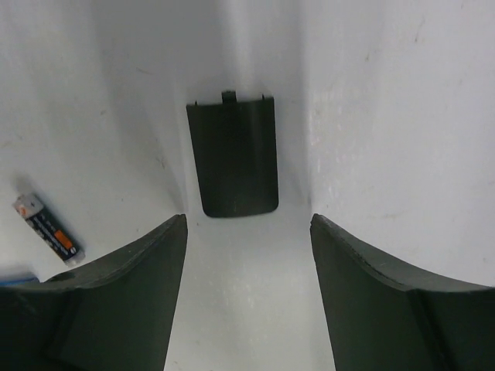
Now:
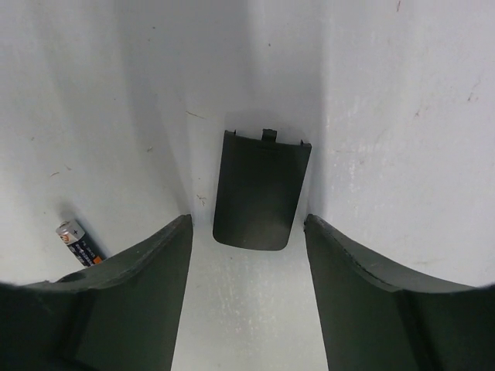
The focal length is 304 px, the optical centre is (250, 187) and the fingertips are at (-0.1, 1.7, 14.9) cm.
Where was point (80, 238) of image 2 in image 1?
[38, 211]
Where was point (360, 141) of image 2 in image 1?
[314, 89]
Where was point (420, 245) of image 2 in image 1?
[385, 197]
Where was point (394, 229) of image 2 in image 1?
[358, 182]
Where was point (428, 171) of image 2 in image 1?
[385, 118]
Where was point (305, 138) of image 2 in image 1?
[266, 91]
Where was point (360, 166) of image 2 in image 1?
[317, 117]
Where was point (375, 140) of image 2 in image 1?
[329, 87]
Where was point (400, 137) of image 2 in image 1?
[353, 84]
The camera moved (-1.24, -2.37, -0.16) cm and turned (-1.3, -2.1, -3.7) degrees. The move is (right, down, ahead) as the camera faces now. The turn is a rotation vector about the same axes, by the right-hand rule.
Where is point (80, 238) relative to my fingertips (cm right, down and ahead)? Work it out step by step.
In image 1: (38, 211)
Lens distortion: small
Corrected for the turn = (38, 211) rotated by (1.3, 2.1, 3.7) degrees = (54, 191)
Disparity in y = 191 - 238 = -47 px
Pixels from centre = 191 - 187 = 4 px
Depth = (focal length * move down - pixels from centre * move ahead) / disparity = (304 * (-2.37) - 4 * (-0.16)) / (-47) = (-720.48 - (-0.64)) / (-47) = -719.84 / (-47) = 15.3 cm
Right of the camera = (x - centre x) * depth / focal length = (80 - 250) * 15.3 / 304 = -8.6 cm
Down from the camera = (y - centre y) * depth / focal length = (238 - 187) * 15.3 / 304 = 2.6 cm
From the fingertips = (right, down, depth) - fingertips = (-8.6, 2.6, 15.3) - (-0.1, 1.7, 14.9) = (-8.5, 0.9, 0.4) cm
Between the fingers? no
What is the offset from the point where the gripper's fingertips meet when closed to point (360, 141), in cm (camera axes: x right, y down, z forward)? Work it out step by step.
In image 1: (314, 89)
Lens distortion: small
Corrected for the turn = (314, 89) rotated by (1.3, 2.1, 3.7) degrees = (333, 85)
Disparity in y = 85 - 141 = -56 px
Pixels from centre = 85 - 187 = -102 px
Depth = (focal length * move down - pixels from centre * move ahead) / disparity = (304 * (-2.37) - (-102) * (-0.16)) / (-56) = (-720.48 - 16.32) / (-56) = -736.8 / (-56) = 13.2 cm
Right of the camera = (x - centre x) * depth / focal length = (360 - 250) * 13.2 / 304 = 4.8 cm
Down from the camera = (y - centre y) * depth / focal length = (141 - 187) * 13.2 / 304 = -2.0 cm
From the fingertips = (right, down, depth) - fingertips = (4.8, -2.0, 13.2) - (-0.1, 1.7, 14.9) = (4.9, -3.7, -1.7) cm
Between the fingers? no
